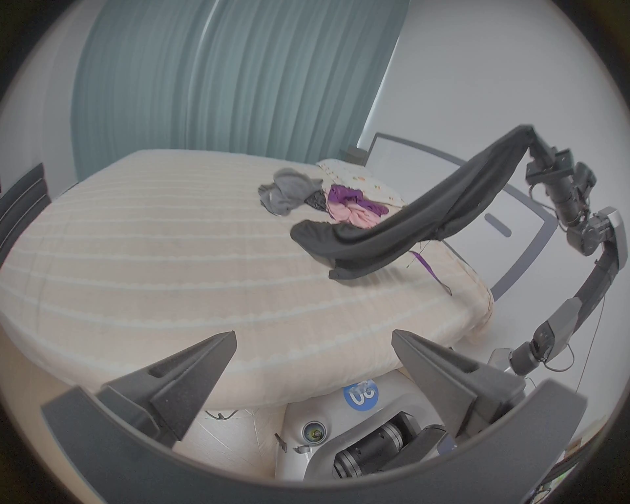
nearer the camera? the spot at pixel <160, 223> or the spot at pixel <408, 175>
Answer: The nearer one is the spot at pixel <160, 223>.
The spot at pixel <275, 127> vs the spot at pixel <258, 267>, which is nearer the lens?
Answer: The spot at pixel <258, 267> is closer to the camera.
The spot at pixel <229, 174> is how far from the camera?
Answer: Looks like 736 millimetres.
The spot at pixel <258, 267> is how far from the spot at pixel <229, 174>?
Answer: Approximately 632 millimetres.
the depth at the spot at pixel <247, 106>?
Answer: Close to 1133 millimetres.
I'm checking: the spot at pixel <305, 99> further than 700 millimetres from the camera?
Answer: yes
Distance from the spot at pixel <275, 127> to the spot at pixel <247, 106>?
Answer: Roughly 320 millimetres in a straight line.
